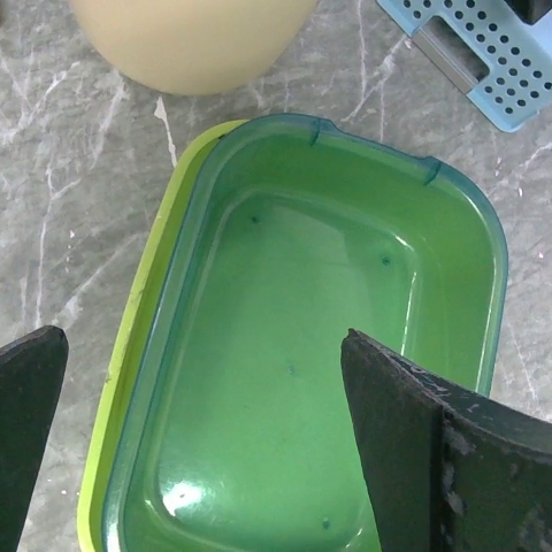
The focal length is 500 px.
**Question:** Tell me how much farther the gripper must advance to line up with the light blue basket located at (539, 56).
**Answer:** ~33.0 cm

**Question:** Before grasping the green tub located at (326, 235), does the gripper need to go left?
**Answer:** no

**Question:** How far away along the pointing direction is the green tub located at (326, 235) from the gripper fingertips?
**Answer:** ~23.6 cm

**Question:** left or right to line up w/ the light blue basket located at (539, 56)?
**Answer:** right

